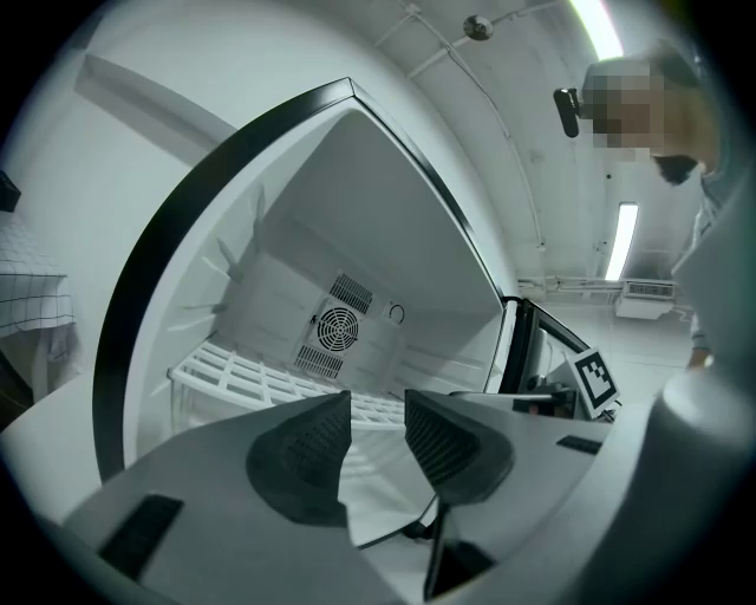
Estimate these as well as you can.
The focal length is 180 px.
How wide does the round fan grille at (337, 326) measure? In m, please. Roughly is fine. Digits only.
0.08
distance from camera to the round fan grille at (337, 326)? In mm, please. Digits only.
324
